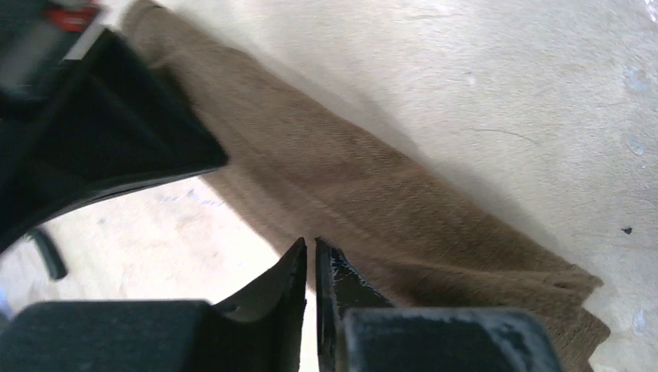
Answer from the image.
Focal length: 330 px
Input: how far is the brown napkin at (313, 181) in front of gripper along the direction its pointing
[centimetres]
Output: 2.8 cm
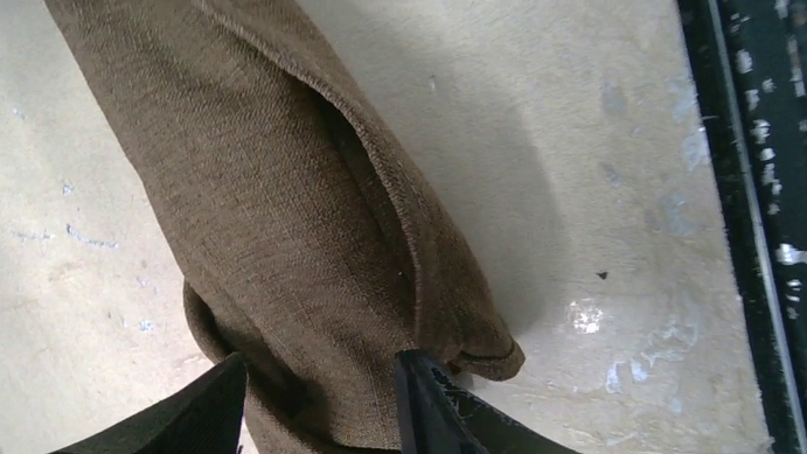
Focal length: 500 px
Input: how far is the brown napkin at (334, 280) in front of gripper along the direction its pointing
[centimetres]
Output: 2.2 cm
